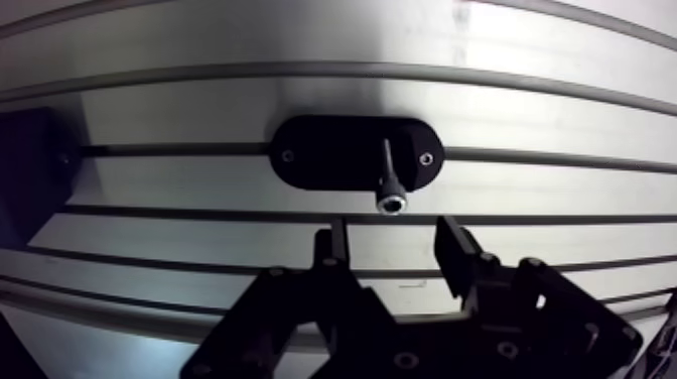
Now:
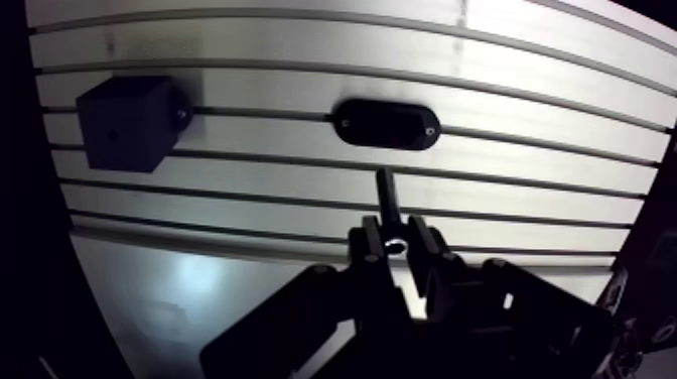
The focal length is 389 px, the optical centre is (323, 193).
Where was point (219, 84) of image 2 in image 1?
[107, 111]
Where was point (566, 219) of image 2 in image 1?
[619, 259]
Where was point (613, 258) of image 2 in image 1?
[669, 295]
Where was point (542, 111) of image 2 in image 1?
[594, 113]
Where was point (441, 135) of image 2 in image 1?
[445, 163]
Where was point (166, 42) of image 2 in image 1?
[38, 61]
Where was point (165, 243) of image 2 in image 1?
[92, 318]
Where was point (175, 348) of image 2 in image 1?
out of view
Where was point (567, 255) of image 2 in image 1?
[617, 303]
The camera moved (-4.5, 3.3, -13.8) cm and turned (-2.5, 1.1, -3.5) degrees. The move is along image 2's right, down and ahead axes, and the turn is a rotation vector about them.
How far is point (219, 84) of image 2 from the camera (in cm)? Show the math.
In image 1: (107, 111)
Lens distortion: too large to triangulate
Depth by eye ≈ 35.8 cm
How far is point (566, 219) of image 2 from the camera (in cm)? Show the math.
In image 1: (619, 259)
Lens distortion: too large to triangulate
Depth by eye ≈ 42.7 cm
